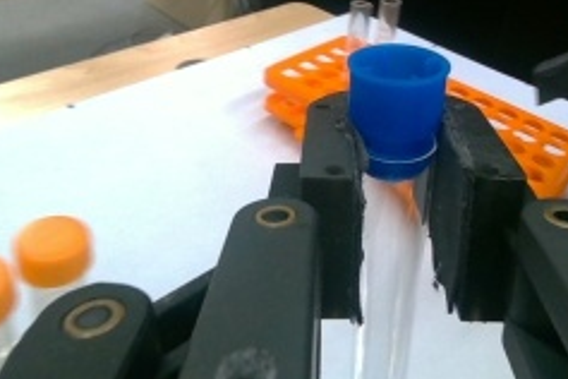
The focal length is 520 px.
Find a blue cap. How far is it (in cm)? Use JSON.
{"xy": [399, 106], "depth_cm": 9.2}
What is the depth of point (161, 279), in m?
0.302
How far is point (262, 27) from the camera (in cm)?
66.6
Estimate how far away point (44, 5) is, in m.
2.083
